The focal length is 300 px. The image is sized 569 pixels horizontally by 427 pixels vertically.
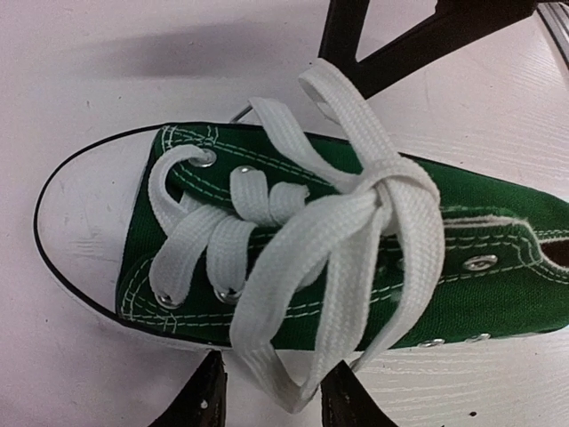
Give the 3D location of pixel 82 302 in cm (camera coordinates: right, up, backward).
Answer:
(-7.1, -3.4, -9.1)

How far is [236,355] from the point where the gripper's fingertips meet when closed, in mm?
29

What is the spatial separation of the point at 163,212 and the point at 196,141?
31 mm

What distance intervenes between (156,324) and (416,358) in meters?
0.107

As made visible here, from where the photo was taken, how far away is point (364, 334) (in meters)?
0.080

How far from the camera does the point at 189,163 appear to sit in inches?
3.79

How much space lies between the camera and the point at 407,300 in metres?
0.060

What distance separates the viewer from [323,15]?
17.2 cm

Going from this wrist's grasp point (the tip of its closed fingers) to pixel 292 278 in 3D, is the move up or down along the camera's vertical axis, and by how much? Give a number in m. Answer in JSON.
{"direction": "up", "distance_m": 0.037}

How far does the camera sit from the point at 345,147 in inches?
4.33

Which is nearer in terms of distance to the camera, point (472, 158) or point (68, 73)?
point (472, 158)

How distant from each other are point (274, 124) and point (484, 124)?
0.446ft

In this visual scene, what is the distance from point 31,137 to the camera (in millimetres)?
153

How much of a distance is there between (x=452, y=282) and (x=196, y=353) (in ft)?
0.335

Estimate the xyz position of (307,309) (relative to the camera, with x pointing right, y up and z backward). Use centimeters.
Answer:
(0.9, -2.8, -8.2)

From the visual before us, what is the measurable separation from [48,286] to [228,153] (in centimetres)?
12.2

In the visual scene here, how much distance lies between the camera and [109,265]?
0.277 feet

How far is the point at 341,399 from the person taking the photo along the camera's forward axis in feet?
0.214

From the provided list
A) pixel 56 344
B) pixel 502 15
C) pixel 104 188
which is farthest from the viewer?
pixel 56 344

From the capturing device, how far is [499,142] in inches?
5.60

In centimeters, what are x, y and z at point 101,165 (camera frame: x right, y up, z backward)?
(-6.4, 1.6, -9.8)

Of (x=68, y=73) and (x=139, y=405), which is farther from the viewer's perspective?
(x=68, y=73)

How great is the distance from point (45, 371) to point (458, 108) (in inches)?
10.71

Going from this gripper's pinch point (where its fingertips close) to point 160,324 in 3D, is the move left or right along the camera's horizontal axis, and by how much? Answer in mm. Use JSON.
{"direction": "left", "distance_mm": 36}

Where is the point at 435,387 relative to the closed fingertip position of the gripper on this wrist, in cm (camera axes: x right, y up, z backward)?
(7.1, -2.9, -1.3)

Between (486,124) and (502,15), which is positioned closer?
(502,15)

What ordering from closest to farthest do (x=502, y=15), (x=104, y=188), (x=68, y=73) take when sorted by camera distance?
(x=502, y=15) < (x=104, y=188) < (x=68, y=73)
